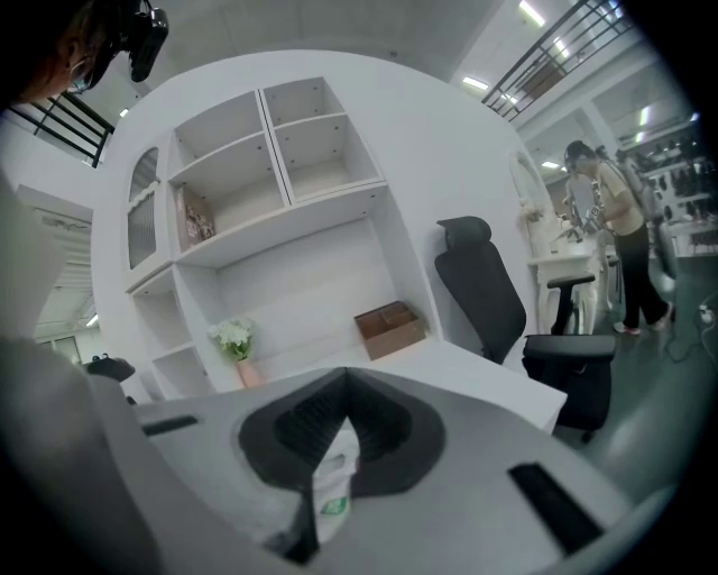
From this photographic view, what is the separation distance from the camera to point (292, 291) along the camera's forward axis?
2.117 feet

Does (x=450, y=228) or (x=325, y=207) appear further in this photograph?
(x=450, y=228)

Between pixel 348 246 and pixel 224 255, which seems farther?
pixel 348 246

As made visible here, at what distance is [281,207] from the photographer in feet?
2.079

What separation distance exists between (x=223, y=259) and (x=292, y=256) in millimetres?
261

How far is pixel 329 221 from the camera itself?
0.605m

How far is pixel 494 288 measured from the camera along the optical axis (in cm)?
62.1

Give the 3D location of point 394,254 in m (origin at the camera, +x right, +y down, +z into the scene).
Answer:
(0.153, -0.114, 0.592)

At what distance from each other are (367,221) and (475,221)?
0.512 m

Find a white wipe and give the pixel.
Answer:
(336,466)

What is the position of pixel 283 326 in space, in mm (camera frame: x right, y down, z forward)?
(-271, 159, 638)

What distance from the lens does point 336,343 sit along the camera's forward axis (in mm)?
663

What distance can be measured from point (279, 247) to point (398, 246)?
453 millimetres

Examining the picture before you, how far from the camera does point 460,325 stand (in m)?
0.741

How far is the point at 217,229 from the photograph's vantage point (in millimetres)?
596

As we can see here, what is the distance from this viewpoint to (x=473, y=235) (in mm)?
640

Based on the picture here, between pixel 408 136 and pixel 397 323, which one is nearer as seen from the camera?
pixel 397 323

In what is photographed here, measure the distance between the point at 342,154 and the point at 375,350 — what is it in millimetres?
785
